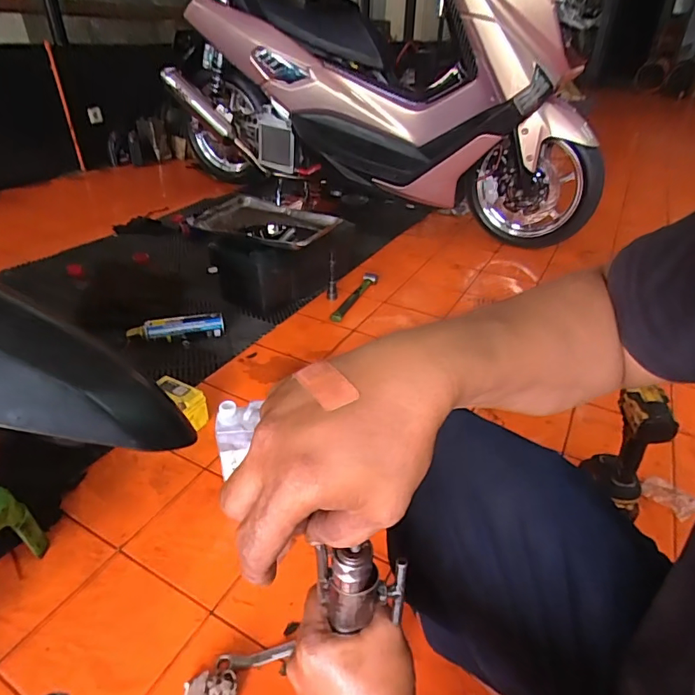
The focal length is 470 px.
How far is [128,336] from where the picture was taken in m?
1.228

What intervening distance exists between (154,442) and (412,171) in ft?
5.450

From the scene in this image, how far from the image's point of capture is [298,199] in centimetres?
233.1

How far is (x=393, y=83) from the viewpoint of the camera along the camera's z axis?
1770 mm

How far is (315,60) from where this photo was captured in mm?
1737

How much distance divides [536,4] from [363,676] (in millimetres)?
1991

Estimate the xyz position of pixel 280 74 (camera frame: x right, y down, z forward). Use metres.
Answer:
(-0.251, -1.032, 1.787)

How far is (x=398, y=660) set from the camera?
0.309 meters

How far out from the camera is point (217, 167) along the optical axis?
7.578 ft

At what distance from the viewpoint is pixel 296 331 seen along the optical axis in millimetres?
1340

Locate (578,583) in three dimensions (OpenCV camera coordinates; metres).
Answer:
(0.201, 0.205, 0.411)

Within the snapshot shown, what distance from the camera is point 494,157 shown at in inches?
66.47

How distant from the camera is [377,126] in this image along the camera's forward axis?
1792 millimetres

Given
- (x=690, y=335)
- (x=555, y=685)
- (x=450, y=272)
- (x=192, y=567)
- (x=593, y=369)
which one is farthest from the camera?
(x=450, y=272)

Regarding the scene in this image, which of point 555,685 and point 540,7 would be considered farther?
point 540,7

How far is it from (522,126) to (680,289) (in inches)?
59.74

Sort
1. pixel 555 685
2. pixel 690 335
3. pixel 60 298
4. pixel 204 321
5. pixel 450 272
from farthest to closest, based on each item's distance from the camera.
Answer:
1. pixel 450 272
2. pixel 60 298
3. pixel 204 321
4. pixel 555 685
5. pixel 690 335

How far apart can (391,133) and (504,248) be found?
2.083ft

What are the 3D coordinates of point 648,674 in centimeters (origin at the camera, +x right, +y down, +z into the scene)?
(19.0, 20.7, 29.9)

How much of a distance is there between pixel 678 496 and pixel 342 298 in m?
0.975

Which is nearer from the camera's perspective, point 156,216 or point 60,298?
point 60,298

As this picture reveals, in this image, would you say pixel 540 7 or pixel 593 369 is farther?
pixel 540 7

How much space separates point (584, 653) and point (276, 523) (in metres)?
0.337
